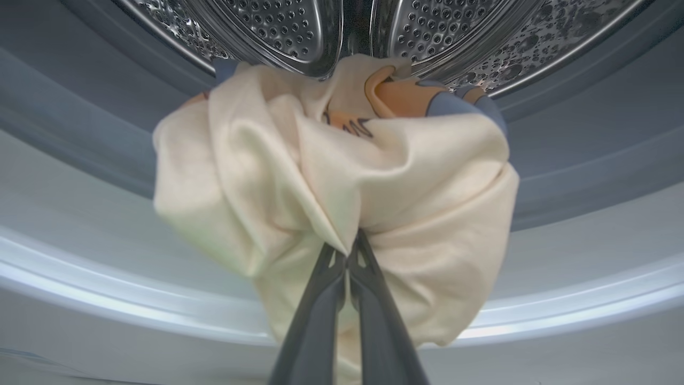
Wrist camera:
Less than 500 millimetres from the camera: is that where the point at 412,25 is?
yes
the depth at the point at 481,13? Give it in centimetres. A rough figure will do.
32
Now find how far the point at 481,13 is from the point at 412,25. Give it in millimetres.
83
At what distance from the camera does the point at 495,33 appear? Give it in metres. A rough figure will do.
0.30
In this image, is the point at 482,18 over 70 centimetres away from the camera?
no
